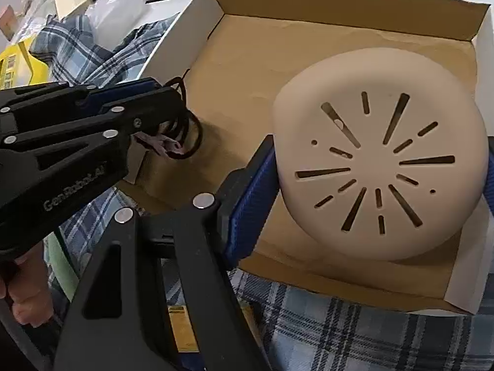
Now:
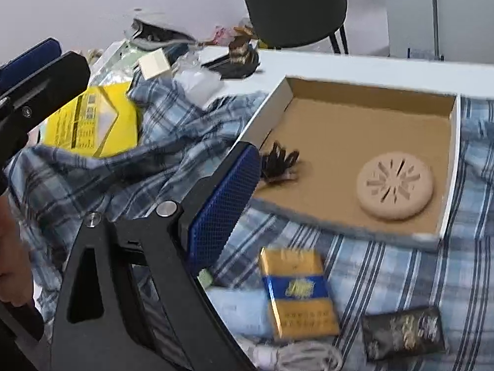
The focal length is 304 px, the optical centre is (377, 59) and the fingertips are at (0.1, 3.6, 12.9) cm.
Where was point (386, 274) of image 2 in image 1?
[366, 342]
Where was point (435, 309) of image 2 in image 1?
out of view
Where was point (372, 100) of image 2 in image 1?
[340, 10]
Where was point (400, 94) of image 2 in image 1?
out of view
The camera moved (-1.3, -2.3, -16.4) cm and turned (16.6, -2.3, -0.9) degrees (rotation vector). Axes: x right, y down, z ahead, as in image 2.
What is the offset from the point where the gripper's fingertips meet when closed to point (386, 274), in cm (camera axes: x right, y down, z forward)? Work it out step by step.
In image 1: (366, 342)
Lens distortion: too large to triangulate
Depth ≈ 22.6 cm
Right of the camera ≈ 0.8 cm
Down from the camera ≈ 19.5 cm
Offset = (right, down, depth) - fingertips = (0.8, 19.5, 22.6) - (0.1, 3.6, 12.9) = (0.7, 15.9, 9.7) cm
Between the fingers? no
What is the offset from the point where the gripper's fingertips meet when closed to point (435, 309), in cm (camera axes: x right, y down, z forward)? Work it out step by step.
In image 1: out of view, so can't triangulate
Depth ≈ 17.8 cm
Right of the camera ≈ 4.6 cm
Down from the camera ≈ 19.9 cm
Offset = (right, down, depth) - fingertips = (4.6, 19.9, 17.8) - (0.1, 3.6, 12.9) = (4.5, 16.3, 4.9) cm
Between the fingers? no
